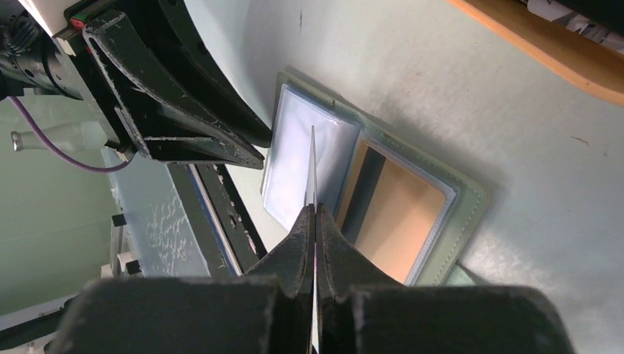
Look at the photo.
[request] From the camera's point of view, which is nearer: the spot at pixel [3, 181] or the spot at pixel [485, 100]?
[a] the spot at pixel [485, 100]
[b] the spot at pixel [3, 181]
[reply] a
[request] Say which is nearer to the lens: the spot at pixel [85, 133] or the spot at pixel [400, 261].
[a] the spot at pixel [400, 261]
[b] the spot at pixel [85, 133]
[reply] a
[request] please estimate depth for the spot at pixel [57, 307]
[a] 175.6 cm
[b] 323.0 cm
[reply] a
